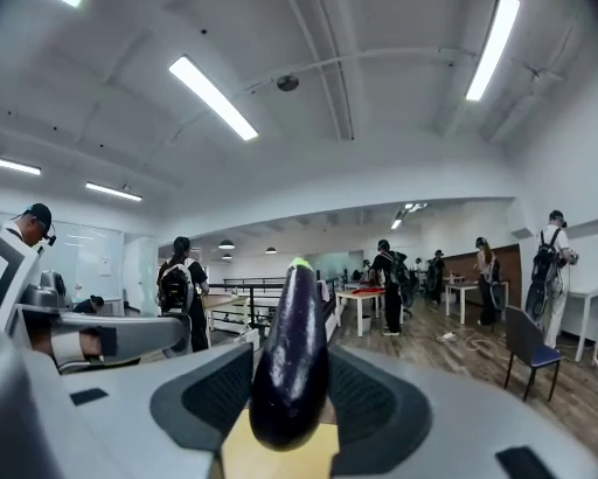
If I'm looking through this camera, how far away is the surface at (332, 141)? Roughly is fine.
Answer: 318 cm
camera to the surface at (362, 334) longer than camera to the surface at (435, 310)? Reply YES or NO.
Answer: NO
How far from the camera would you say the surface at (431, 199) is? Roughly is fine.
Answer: 246 cm
